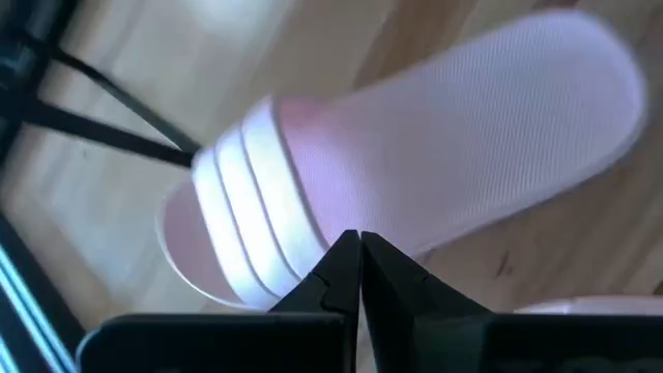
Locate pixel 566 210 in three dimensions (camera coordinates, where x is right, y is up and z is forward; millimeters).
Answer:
(110, -10, 158)

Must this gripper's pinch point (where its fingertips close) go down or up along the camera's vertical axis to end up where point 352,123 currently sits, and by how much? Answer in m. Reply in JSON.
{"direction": "up", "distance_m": 0.052}

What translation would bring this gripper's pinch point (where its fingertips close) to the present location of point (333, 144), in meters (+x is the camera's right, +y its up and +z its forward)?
(-0.010, 0.041, 0.054)

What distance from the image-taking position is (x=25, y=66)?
32.9cm

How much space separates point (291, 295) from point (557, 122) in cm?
14.9

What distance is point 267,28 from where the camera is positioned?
24.1cm

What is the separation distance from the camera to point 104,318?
26.9 centimetres

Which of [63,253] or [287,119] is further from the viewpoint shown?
[63,253]

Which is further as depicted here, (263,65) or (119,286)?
(119,286)

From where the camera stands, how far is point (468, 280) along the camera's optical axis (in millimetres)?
170

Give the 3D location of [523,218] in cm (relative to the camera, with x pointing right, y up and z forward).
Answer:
(9.3, -1.4, 16.4)

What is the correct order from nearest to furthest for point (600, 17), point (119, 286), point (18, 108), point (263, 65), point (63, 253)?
point (18, 108) → point (600, 17) → point (263, 65) → point (119, 286) → point (63, 253)

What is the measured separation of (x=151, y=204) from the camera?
26.4 centimetres

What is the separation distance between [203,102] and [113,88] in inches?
4.40

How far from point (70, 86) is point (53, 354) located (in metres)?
0.24

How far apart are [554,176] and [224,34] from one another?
0.24m

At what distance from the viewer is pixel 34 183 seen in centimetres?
33.0

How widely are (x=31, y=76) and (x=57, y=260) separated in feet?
0.62

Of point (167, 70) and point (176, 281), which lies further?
point (167, 70)

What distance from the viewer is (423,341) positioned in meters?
0.06

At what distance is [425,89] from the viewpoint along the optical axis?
0.17 meters

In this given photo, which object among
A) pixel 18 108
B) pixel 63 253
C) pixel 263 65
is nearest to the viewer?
pixel 18 108

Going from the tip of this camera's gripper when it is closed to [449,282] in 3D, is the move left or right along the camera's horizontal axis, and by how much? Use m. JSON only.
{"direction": "right", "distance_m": 0.050}

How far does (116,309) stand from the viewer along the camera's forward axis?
265 millimetres

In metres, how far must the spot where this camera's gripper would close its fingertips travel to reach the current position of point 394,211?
0.06

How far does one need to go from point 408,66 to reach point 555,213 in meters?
0.11

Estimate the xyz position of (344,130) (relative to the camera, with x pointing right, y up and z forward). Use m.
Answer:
(0.005, 0.029, 0.166)
